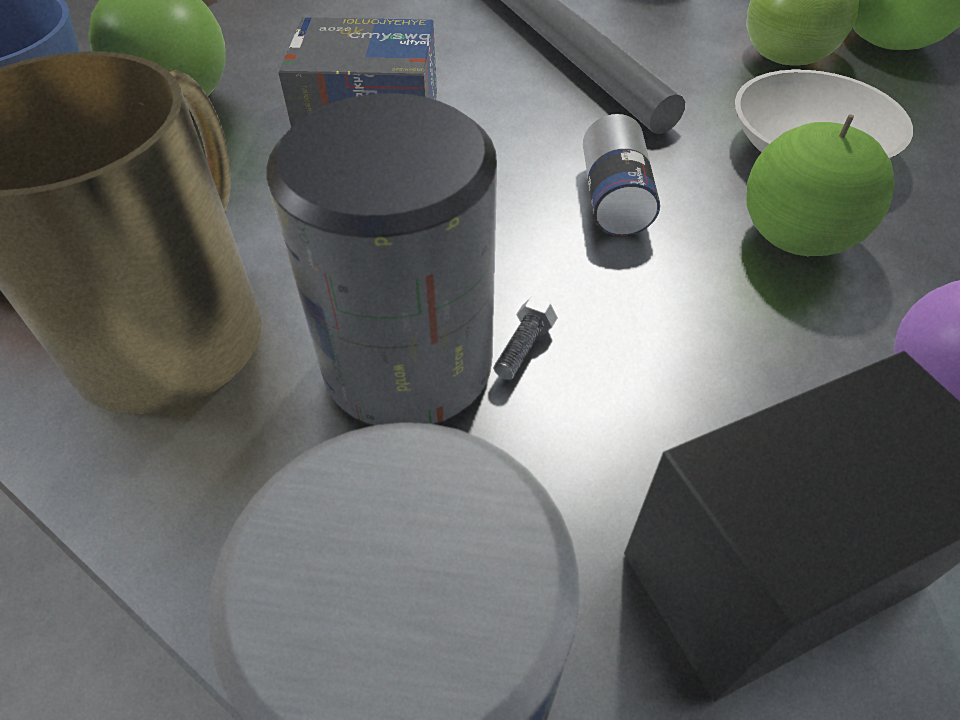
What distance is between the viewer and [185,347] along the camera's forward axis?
0.27m

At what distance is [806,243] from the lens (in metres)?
0.33

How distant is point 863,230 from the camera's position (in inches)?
12.61

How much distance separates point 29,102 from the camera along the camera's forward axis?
0.26m

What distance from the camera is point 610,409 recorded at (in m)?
0.29

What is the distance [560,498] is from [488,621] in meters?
0.15

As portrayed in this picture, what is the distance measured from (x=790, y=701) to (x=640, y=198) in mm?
224

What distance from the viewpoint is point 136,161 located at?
8.61 inches

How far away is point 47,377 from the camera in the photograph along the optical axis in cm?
30.4

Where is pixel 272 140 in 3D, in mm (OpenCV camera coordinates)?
(-123, -130, 416)

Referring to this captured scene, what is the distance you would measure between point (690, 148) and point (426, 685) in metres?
0.37

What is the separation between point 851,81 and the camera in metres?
0.41

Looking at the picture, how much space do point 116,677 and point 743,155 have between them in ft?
3.34

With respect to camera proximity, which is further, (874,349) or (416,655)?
(874,349)

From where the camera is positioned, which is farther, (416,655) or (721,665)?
(721,665)

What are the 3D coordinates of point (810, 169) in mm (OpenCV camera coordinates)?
(147, -85, 312)

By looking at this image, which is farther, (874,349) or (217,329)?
(874,349)

